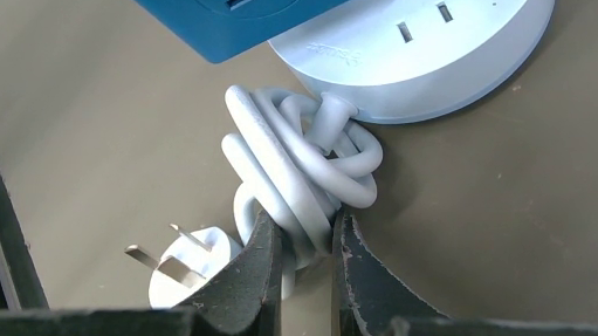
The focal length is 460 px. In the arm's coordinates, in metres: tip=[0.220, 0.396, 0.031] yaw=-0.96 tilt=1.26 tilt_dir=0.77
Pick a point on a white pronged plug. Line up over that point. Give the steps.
White pronged plug: pixel (179, 267)
Where the gripper would land: (313, 221)
Error right in the picture ≈ -0.046 m
Error up in the picture ≈ -0.013 m
Picture right, in the arm's axes = (cos(yaw), sin(yaw)) = (cos(-0.96), sin(-0.96)) = (0.574, -0.819)
Picture up, in the arm's axes = (-sin(yaw), cos(yaw)) = (0.819, 0.574)
Move = error right × picture right + error up × picture up = -0.046 × (0.574, -0.819) + (-0.013) × (0.819, 0.574) = (-0.037, 0.030) m
Target = tip + move = (0.220, 0.396) + (-0.037, 0.030) = (0.183, 0.426) m
Distance to move = √((-0.037)² + 0.030²) = 0.048 m
Lined up before moving (within 0.02 m)? 0.048 ≥ 0.02, so no
